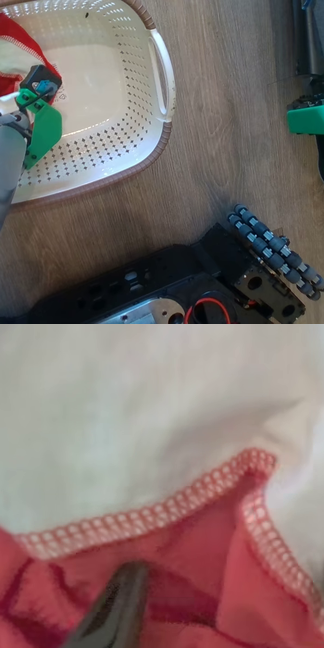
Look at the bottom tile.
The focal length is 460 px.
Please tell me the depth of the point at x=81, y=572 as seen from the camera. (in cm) ~10.5 centimetres
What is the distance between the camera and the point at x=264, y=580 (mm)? ~94 millimetres
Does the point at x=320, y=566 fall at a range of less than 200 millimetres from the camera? yes
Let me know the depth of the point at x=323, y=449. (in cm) ~8.5 centimetres
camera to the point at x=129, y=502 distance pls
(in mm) ~95 millimetres
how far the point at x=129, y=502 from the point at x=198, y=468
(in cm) ~1.6 centimetres
